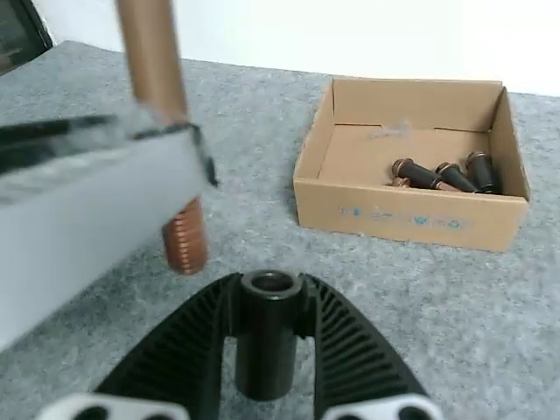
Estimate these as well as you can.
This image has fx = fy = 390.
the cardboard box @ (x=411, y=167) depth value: 31.3 centimeters.
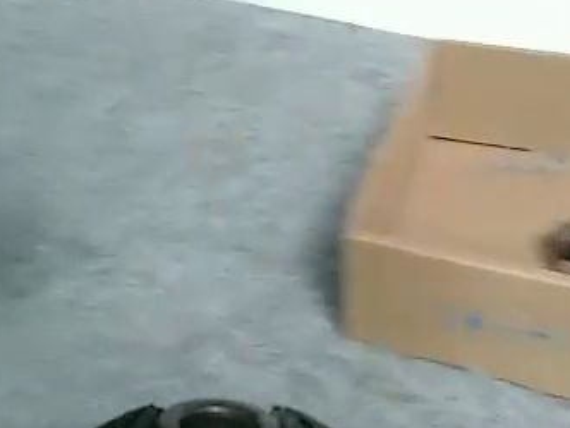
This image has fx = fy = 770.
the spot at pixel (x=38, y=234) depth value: 33.6 centimeters.
